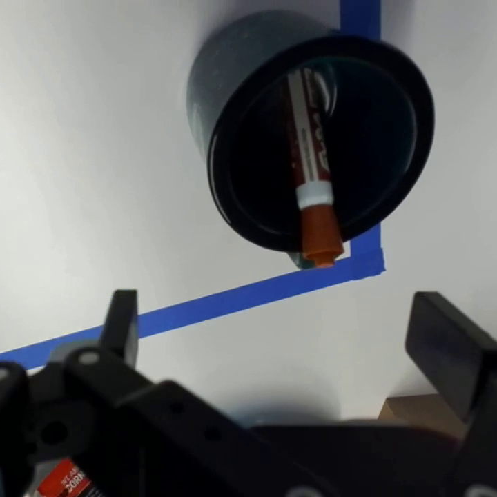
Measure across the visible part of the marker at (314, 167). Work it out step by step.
Actual size ≈ 1.6 cm
Edges: (293, 170), (328, 166)
Apparent size = √((328 − 293)² + (170 − 166)²) = 35 px
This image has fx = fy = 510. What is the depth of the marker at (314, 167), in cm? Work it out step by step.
Depth = focal length × actual size / apparent size = 510 × 1.6 / 35 = 23.3 cm
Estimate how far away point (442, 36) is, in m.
0.295
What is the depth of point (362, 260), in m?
0.381
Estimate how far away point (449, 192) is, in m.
0.357
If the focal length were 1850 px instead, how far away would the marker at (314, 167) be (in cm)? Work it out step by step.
Depth = focal length × actual size / apparent size = 1850 × 1.6 / 35 = 84.6 cm
